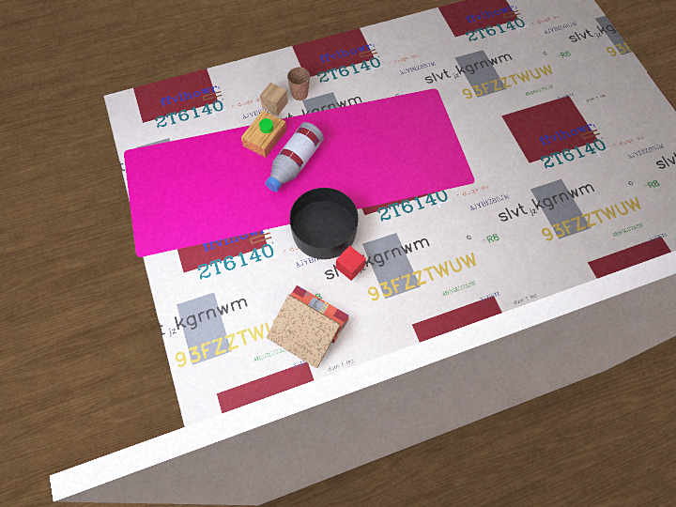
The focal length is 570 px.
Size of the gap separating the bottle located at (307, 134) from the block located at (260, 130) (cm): 3.2
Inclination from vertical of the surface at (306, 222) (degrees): 90
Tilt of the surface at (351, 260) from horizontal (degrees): 0
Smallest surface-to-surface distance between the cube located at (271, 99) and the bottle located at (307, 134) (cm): 7.2
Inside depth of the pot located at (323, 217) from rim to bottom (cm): 4.7
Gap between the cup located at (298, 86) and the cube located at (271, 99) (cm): 1.2
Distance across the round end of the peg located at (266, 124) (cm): 2.9
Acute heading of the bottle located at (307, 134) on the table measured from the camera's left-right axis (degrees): 59
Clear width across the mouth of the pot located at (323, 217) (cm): 12.6
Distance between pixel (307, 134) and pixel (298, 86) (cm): 12.6
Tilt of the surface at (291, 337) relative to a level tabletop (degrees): 30
